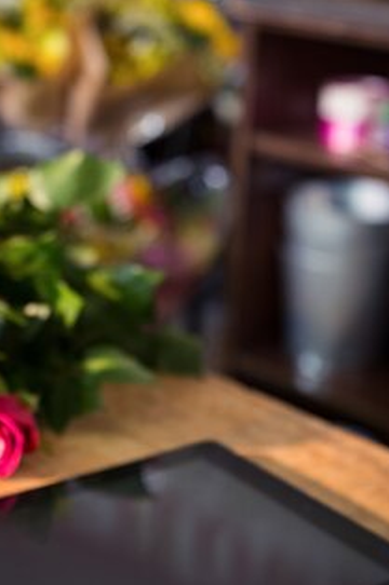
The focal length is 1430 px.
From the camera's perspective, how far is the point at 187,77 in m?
2.57

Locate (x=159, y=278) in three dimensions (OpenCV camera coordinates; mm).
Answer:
(-35, -14, 1416)

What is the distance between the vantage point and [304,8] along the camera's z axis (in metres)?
2.51

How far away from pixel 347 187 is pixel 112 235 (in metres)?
0.77

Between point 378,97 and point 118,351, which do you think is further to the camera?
point 378,97

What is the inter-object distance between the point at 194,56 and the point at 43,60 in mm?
279

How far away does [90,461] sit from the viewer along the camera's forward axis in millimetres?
1247

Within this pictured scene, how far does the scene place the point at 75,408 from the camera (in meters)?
1.28

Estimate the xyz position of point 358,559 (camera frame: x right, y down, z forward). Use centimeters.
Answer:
(12, 20, 108)

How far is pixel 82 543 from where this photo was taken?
1081 millimetres

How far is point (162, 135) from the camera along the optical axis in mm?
3168

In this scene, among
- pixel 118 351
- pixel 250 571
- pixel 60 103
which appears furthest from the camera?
pixel 60 103

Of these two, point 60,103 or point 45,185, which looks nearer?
point 45,185

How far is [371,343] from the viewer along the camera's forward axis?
2.80 m

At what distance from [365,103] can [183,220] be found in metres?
0.41

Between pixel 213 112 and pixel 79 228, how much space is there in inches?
61.3

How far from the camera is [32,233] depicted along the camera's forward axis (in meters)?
1.40

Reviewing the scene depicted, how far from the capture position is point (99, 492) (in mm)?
1169

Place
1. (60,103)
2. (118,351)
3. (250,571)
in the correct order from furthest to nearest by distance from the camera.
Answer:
(60,103), (118,351), (250,571)

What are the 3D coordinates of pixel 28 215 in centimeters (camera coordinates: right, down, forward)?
(-16, -8, 140)

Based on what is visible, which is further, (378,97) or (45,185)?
(378,97)

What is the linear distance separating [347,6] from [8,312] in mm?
1349

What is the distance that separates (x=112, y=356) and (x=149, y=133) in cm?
150
